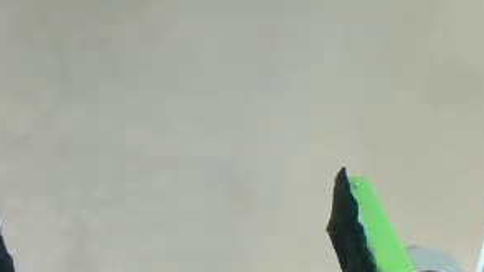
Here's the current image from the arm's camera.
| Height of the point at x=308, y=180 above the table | 0 mm |
